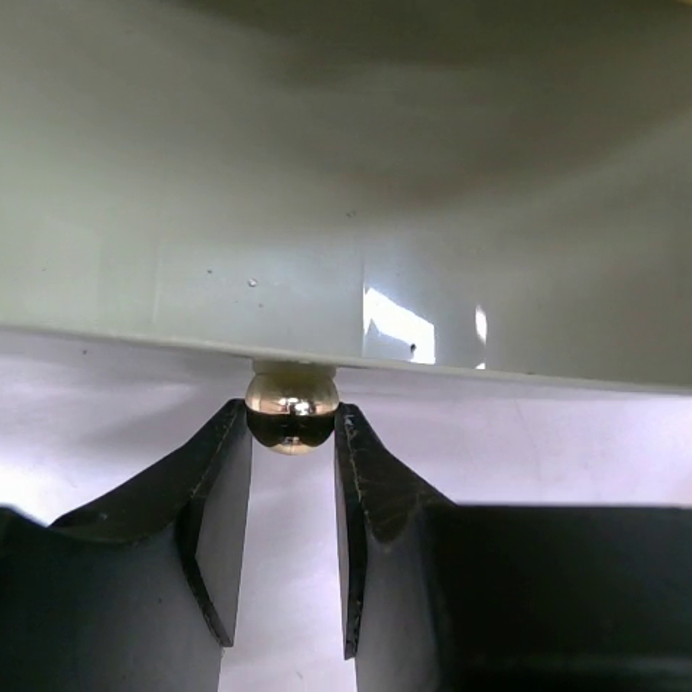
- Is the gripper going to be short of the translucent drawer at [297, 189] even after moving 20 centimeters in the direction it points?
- No
